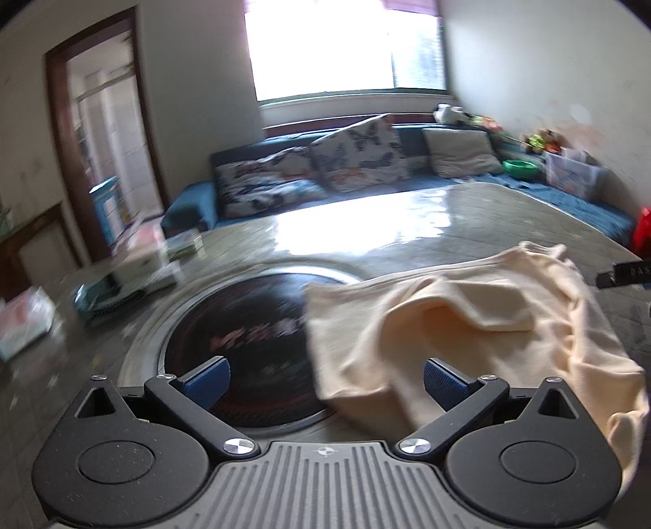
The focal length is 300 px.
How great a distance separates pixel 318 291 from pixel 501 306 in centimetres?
18.9

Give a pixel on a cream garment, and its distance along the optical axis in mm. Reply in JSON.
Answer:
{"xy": [468, 338], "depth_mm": 228}

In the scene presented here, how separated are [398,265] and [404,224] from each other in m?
0.14

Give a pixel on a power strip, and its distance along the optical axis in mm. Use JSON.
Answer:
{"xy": [122, 289], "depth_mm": 369}

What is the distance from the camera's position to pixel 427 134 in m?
1.99

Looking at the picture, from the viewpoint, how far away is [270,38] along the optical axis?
6.672ft

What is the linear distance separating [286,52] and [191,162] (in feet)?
4.75

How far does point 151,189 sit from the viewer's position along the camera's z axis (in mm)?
3614

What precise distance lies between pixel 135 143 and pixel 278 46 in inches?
98.56

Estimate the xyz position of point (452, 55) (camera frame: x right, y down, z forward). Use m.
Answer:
(1.328, -2.457, 2.305)

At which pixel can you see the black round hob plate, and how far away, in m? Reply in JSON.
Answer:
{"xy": [244, 350], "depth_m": 0.273}

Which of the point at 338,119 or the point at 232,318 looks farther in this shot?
the point at 338,119

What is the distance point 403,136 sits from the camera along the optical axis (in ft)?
6.48

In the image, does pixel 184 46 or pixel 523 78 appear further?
pixel 523 78

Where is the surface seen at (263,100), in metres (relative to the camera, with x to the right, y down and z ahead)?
(-0.582, -1.680, 2.325)

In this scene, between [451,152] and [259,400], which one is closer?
[259,400]

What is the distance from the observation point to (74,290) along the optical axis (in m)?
0.43

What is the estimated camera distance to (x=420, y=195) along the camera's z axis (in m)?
0.59

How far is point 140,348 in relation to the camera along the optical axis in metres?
0.28

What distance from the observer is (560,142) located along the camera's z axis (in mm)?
1594

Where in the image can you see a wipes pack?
[25,322]
